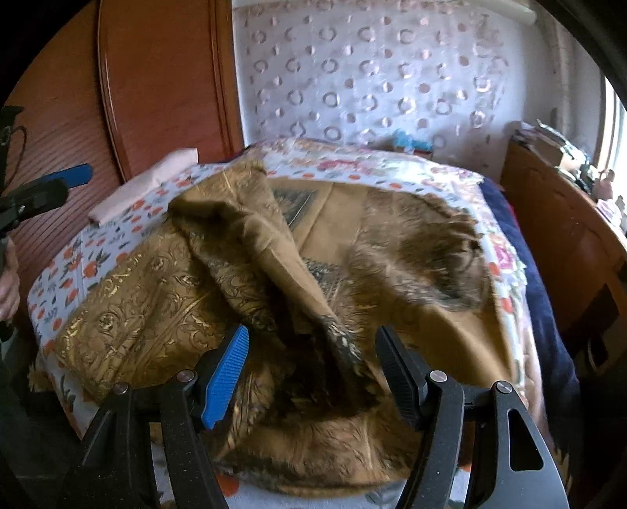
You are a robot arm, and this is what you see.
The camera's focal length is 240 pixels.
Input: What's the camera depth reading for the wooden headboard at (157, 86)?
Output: Roughly 61 centimetres from the viewpoint.
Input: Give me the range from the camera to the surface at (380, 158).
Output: Depth: 123 centimetres.
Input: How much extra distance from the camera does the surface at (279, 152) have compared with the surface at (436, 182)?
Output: The surface at (279, 152) is 22 centimetres farther back.
